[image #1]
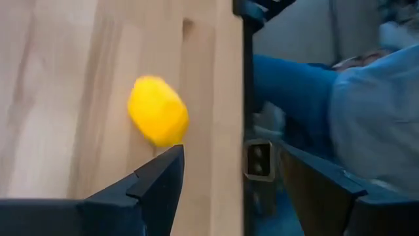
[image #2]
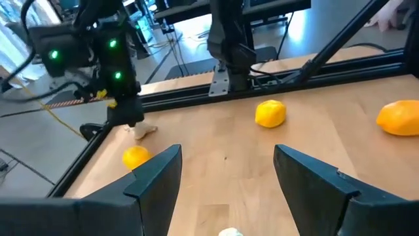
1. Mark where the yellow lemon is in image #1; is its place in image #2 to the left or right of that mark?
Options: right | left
right
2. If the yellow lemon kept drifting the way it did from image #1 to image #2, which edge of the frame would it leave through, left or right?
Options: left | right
right
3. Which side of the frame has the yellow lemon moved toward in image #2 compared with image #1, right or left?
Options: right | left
right
